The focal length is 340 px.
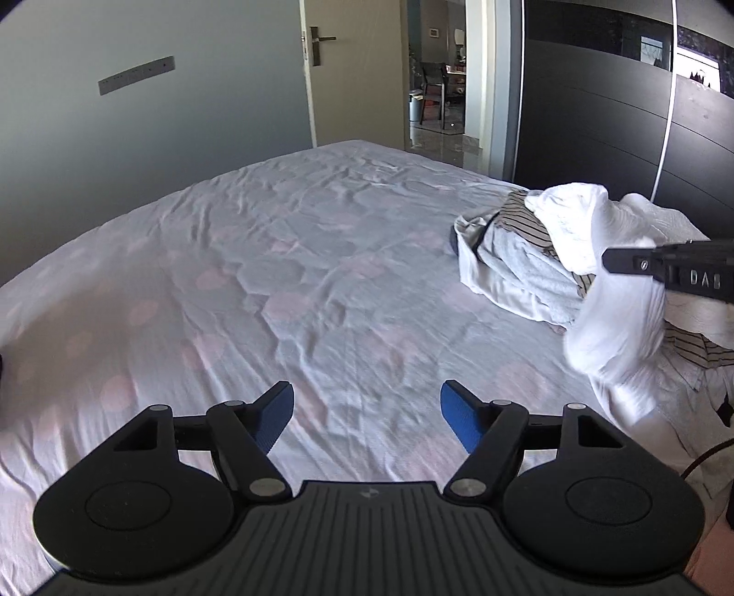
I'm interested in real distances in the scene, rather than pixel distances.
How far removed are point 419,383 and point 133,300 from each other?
1.806 feet

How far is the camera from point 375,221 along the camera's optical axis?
722mm

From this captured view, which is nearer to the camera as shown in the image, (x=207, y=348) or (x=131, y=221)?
(x=207, y=348)

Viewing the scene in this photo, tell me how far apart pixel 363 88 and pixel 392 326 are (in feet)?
6.52

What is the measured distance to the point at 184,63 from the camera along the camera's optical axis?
1.29 metres

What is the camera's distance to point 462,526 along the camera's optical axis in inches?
1.94

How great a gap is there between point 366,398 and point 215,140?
1.83m

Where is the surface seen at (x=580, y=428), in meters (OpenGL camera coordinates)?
(0.062, -0.036, -0.082)

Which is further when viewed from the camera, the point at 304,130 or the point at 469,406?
the point at 304,130

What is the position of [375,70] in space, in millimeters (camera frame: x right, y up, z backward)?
(40, 1538, -1840)

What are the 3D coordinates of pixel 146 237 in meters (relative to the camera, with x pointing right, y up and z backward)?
(-0.599, 0.187, -0.769)

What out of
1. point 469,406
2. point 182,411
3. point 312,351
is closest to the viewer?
point 469,406

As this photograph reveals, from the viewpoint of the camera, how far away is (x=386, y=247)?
0.64 metres

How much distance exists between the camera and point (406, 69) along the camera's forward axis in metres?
1.99

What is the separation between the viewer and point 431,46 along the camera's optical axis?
170.39 inches

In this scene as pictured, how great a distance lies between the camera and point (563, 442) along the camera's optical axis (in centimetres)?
7.1

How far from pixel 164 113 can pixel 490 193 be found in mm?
1688

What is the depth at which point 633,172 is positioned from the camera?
1179 millimetres

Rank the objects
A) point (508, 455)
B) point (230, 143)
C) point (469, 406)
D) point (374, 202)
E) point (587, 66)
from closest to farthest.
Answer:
point (508, 455)
point (469, 406)
point (374, 202)
point (587, 66)
point (230, 143)

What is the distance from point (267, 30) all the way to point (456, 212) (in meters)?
1.67

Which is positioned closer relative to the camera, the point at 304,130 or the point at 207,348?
the point at 207,348

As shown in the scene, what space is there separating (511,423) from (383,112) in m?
2.40

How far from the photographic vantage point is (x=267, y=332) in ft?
1.58
